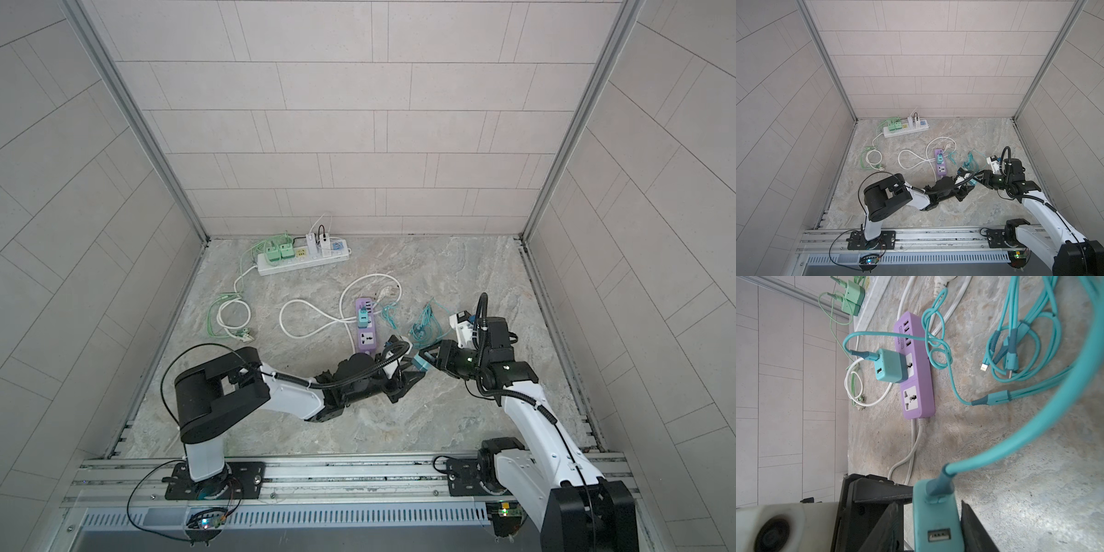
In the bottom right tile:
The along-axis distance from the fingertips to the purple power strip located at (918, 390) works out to 18 cm.
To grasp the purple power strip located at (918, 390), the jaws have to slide left.
